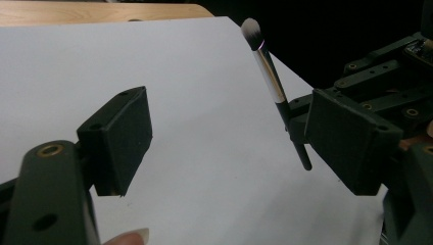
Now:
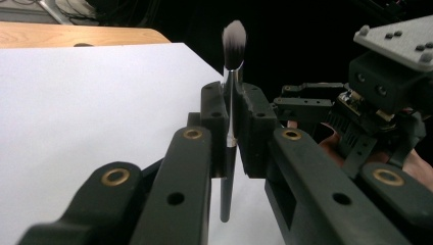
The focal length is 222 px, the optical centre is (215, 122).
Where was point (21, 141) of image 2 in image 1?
[91, 101]
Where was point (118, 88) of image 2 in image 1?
[167, 59]
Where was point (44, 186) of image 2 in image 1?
hidden
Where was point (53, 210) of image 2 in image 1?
hidden
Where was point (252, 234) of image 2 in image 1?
[291, 199]
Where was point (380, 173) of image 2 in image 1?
on the gripper
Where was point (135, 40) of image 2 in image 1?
[181, 15]
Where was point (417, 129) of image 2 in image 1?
moved
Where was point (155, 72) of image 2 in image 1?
[200, 45]
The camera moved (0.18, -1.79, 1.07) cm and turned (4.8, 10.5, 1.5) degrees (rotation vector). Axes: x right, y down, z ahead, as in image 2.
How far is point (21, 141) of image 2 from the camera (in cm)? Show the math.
Same point in image 1: (91, 101)
Lens distortion: small
Without the rotation = (91, 101) rotated by (-4.8, -10.5, -1.5) degrees = (31, 122)
Disparity in y = 122 - 141 = -19 px
Pixels from centre = 122 - 122 = 0 px
Depth = (focal length * move down - pixels from centre * move ahead) / disparity = (222 * (-1.79) - 0 * 1.07) / (-19) = (-397.38 - 0) / (-19) = -397.38 / (-19) = 20.9 cm
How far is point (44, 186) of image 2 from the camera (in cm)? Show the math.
Same point in image 1: hidden, so can't triangulate
Depth ~ 19.4 cm
